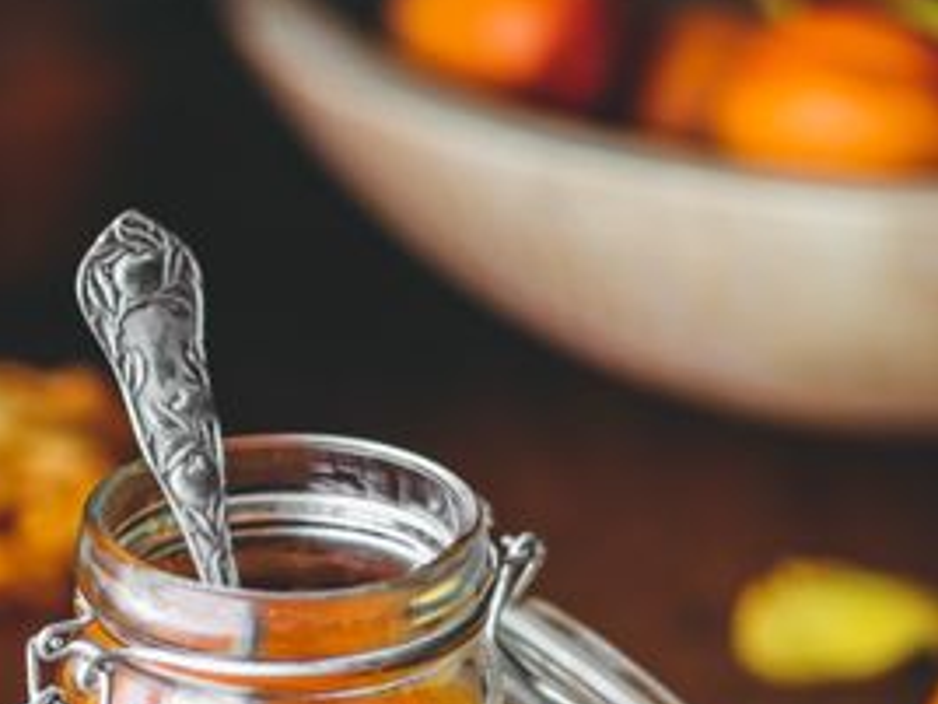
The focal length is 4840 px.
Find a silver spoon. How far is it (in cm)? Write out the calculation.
Pixel: (162, 373)
Opposite edges: (120, 215), (218, 583)
Apparent size = √((218 - 120)² + (583 - 215)²) = 381 px
True size ≈ 5.9 cm
Depth = focal length · true size / apparent size = 4840 · 5.9 / 381 = 75.0 cm
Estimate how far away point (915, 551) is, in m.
0.981
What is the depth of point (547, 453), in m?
1.034
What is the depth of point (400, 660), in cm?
73.5
